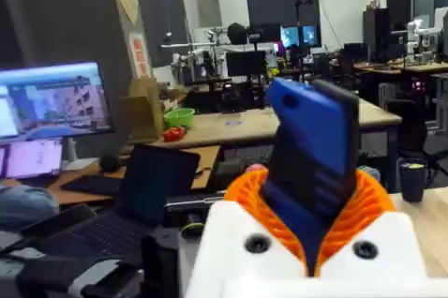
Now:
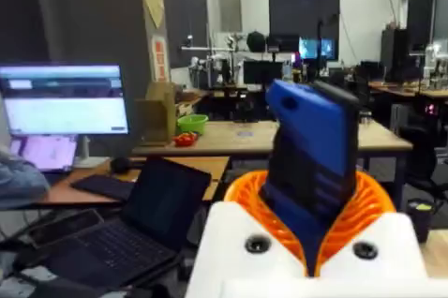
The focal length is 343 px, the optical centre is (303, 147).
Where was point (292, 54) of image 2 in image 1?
[275, 43]
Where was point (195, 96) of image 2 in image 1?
[180, 93]
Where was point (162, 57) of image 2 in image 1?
[142, 54]
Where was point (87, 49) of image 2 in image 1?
[63, 51]
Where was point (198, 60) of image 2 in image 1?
[179, 56]
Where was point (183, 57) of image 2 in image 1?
[164, 55]
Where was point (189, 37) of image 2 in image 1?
[168, 34]
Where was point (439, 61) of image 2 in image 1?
[421, 35]
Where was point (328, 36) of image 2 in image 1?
[309, 22]
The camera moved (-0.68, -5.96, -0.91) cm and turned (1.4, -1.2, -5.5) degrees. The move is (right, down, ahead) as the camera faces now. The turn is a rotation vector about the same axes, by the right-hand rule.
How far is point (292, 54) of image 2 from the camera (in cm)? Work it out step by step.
Same point in image 1: (275, 43)
Lens distortion: small
Corrected for the turn = (275, 43) rotated by (-1.4, 1.2, 5.5) degrees = (292, 50)
Shift in y = 50 - 54 = -4 px, too small to triangulate
Depth: about 515.5 cm
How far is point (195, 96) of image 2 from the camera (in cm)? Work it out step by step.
Same point in image 1: (180, 93)
Lens distortion: small
Corrected for the turn = (180, 93) rotated by (-1.4, 1.2, 5.5) degrees = (194, 91)
Shift in y = 91 - 96 = -5 px, too small to triangulate
Depth: about 365.0 cm
